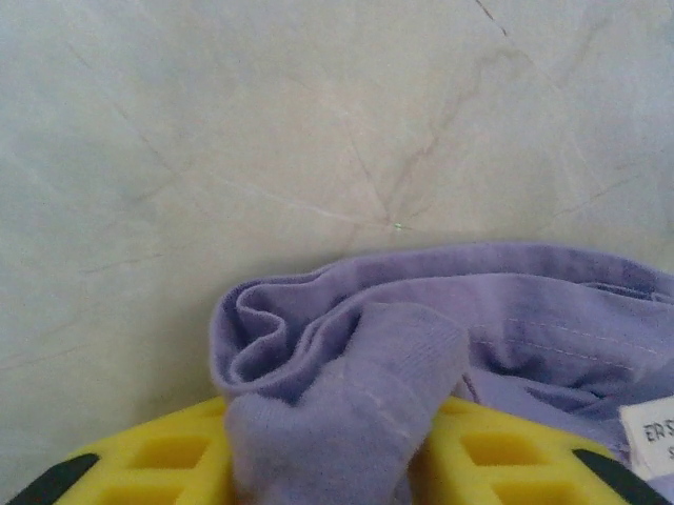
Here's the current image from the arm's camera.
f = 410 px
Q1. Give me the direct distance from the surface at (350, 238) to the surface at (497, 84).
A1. 6.8 centimetres or so.

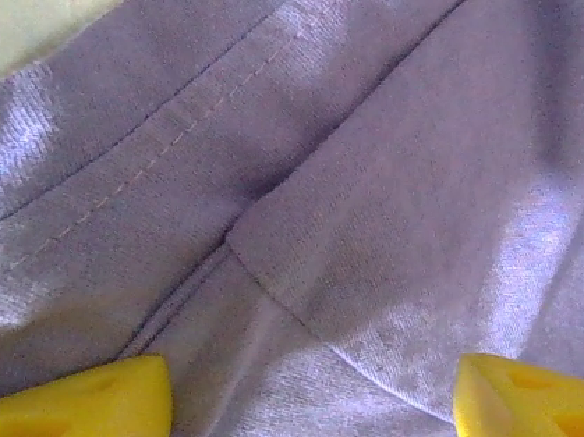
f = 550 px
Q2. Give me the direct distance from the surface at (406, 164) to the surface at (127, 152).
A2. 5.5 centimetres or so.

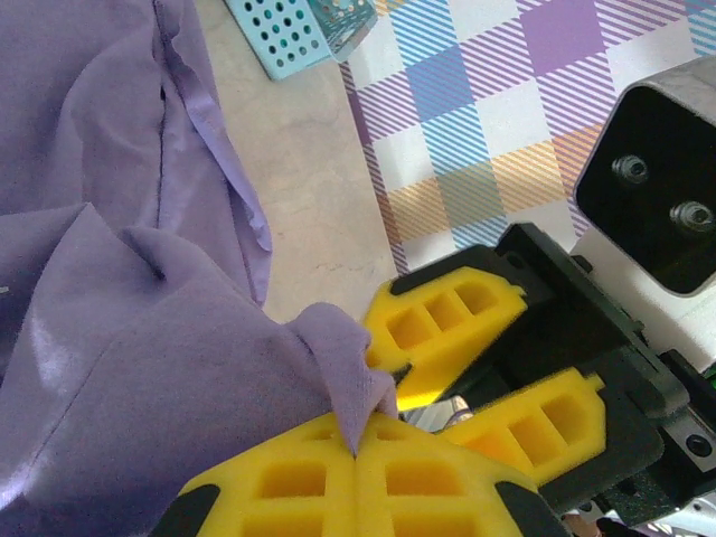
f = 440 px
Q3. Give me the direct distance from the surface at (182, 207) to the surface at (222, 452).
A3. 25.9 centimetres or so.

